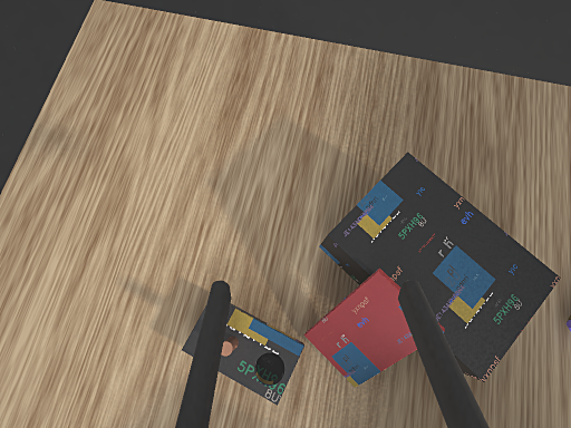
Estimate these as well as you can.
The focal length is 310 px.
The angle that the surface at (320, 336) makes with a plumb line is 48 degrees.
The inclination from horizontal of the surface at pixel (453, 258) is 0 degrees.
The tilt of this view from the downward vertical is 15 degrees.
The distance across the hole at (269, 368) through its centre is 23 mm.
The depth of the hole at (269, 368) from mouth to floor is 13 mm.
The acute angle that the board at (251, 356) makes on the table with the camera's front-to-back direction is 65 degrees.
